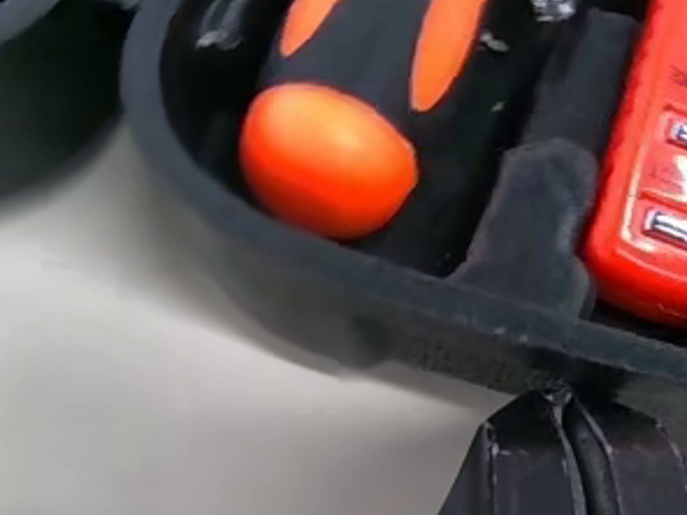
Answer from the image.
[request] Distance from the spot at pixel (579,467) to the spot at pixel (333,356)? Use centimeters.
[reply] 4.6
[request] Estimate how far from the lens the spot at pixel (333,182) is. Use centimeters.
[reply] 10.4
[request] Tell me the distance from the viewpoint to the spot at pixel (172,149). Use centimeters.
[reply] 9.9
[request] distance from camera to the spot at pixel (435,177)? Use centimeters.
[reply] 11.7
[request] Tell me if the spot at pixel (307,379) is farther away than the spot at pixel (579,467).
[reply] Yes
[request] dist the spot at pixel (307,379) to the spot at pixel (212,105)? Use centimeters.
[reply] 3.4
